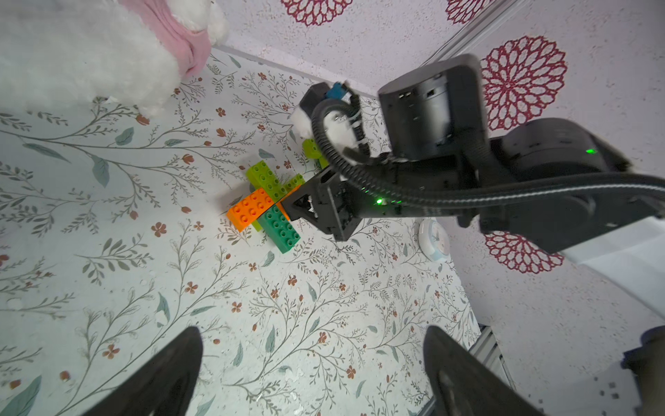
**What distance lies between the orange brick at x=250, y=208 and the tips of the gripper? Give it in inches. A rough figure will do.**
Distance from the fingertips to the orange brick at x=250, y=208: 10 in.

**Up or down in the image to point at the white plush toy at x=81, y=49?**
Aiming the end effector at the white plush toy at x=81, y=49 requires, in the camera image, a move up.

**What's the z-distance of the white plush toy at x=81, y=49 from the camera? Give it in inches. A rough figure will do.**
The depth of the white plush toy at x=81, y=49 is 8 in.

**Looking at the image, is the white plush toy at x=81, y=49 situated on the gripper's left or right?**
Relative to the end effector, the white plush toy at x=81, y=49 falls on the left.

